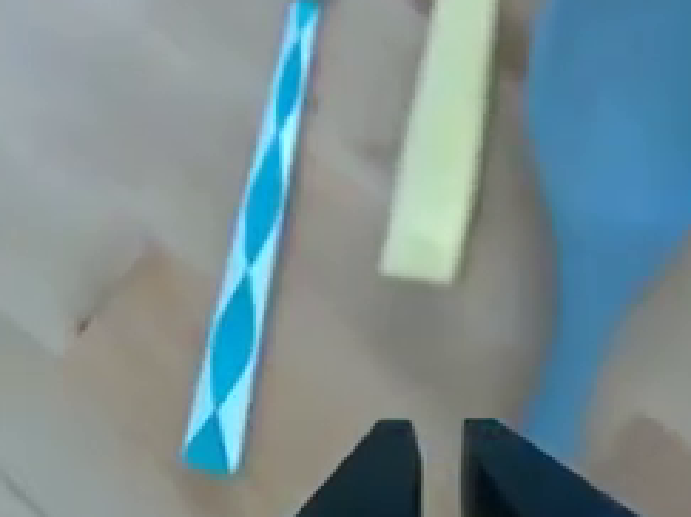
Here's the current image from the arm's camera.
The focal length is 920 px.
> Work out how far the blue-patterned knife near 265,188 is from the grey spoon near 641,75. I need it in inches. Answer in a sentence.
The direct distance between the blue-patterned knife near 265,188 and the grey spoon near 641,75 works out to 3.6 inches.
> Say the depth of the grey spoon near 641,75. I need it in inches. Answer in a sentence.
The range from the camera to the grey spoon near 641,75 is 8.0 inches.
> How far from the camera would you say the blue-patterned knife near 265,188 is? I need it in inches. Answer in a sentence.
From the viewpoint of this photo, the blue-patterned knife near 265,188 is 9.1 inches away.
